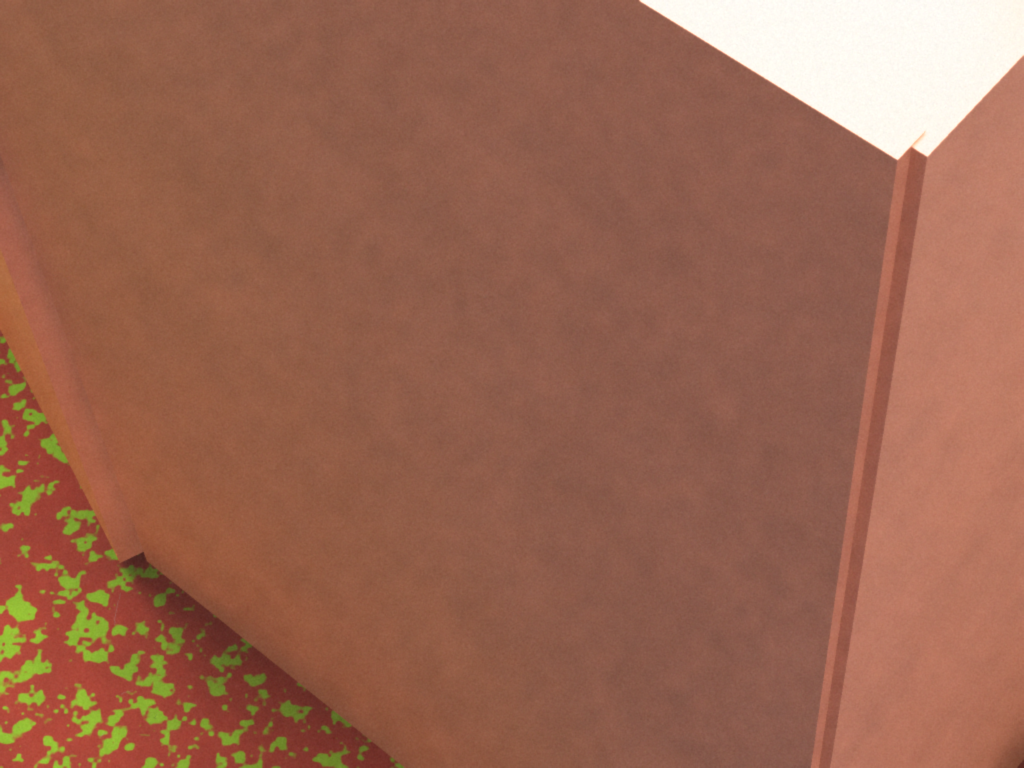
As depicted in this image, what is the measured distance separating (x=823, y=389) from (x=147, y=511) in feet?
1.615

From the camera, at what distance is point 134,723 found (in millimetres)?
986

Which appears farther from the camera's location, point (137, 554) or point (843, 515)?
point (137, 554)

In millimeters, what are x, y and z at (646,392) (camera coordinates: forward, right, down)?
(586, 32, 2)

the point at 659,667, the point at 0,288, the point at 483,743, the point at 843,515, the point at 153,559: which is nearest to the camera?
the point at 843,515

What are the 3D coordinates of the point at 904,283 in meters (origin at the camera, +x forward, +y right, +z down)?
(0.483, 0.076, -0.019)

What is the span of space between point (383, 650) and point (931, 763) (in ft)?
0.649

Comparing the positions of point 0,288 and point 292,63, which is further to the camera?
point 0,288

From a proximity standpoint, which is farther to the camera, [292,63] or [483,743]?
[483,743]

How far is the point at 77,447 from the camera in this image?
0.942 metres

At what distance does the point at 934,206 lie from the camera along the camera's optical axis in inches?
18.42

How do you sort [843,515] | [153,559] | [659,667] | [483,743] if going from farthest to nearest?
[153,559] → [483,743] → [659,667] → [843,515]

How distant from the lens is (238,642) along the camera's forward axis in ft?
3.290

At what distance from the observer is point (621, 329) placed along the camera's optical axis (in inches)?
22.51

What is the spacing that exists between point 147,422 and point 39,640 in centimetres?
16.3

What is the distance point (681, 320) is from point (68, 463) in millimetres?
552

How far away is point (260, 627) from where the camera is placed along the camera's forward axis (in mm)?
974

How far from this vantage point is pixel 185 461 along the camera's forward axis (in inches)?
34.90

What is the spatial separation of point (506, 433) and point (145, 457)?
289mm

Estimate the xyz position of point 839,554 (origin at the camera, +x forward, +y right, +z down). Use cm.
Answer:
(57.5, 7.5, 3.9)

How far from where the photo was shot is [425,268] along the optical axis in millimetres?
624

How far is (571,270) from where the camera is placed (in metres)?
0.568

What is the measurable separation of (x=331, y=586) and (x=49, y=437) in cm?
23.5
